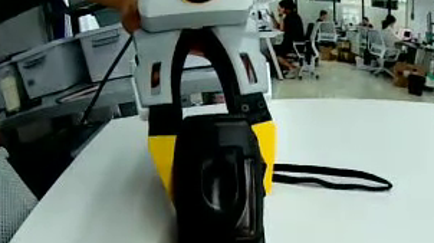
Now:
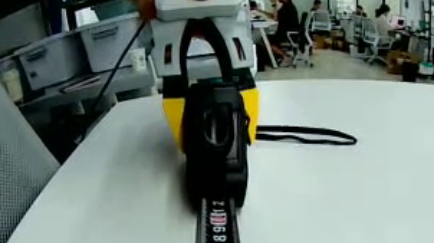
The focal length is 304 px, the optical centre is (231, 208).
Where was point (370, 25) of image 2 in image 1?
[376, 36]
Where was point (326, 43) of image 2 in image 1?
[332, 55]
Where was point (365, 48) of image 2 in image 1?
[371, 59]
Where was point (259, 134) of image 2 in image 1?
[275, 177]
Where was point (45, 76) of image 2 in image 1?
[43, 85]
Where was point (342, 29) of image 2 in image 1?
[348, 40]
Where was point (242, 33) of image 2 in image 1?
[251, 47]
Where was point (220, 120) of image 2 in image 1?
[225, 176]
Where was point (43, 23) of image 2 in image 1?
[46, 27]
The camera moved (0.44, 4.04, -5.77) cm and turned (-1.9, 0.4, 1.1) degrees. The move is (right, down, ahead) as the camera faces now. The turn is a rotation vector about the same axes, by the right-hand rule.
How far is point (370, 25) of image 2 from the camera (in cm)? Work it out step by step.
In image 1: (376, 36)
Lens distortion: too large to triangulate
Estimated depth ≈ 424.8 cm
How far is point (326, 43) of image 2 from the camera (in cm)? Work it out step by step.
In image 1: (332, 55)
Lens distortion: too large to triangulate
Estimated depth ≈ 516.2 cm
